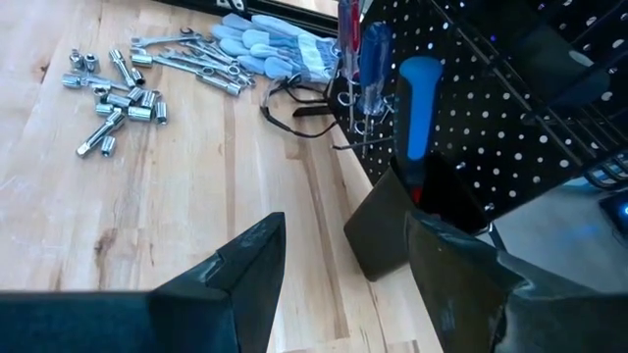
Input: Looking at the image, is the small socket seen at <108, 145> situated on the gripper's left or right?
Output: left
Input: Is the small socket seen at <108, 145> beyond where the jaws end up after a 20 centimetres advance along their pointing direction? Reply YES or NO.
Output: YES
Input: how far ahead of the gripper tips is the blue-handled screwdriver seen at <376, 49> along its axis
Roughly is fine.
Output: 23 centimetres
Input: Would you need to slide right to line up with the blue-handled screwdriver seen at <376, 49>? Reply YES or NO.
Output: YES
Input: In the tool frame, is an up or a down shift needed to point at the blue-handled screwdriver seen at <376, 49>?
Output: up
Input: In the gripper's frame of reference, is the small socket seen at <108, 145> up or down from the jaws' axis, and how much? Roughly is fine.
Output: down 4 centimetres
